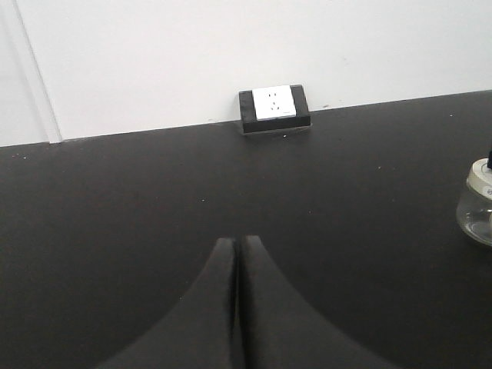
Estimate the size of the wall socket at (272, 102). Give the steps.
True size ≈ 8.6 cm
Endpoints: (254, 105), (293, 100)
Apparent size = sqrt((293 - 254)^2 + (105 - 100)^2) = 39 px
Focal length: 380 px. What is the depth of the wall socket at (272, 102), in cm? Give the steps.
Depth = focal length * true size / apparent size = 380 * 8.6 / 39 = 83.8 cm
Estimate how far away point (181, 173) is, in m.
0.678
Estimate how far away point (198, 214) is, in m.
0.556
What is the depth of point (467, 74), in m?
0.889
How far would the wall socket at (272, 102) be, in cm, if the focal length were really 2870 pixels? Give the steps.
Depth = focal length * true size / apparent size = 2870 * 8.6 / 39 = 632.9 cm
